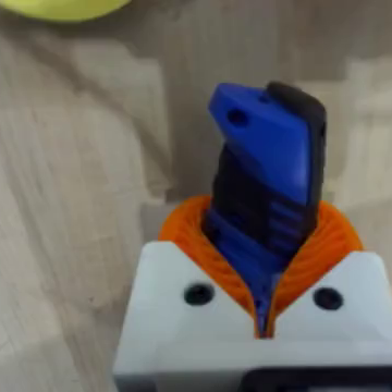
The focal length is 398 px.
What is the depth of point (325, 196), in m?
0.224
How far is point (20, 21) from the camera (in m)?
0.167
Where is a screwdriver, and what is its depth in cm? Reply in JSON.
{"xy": [267, 163], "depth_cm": 15.3}
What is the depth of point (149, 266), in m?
0.141
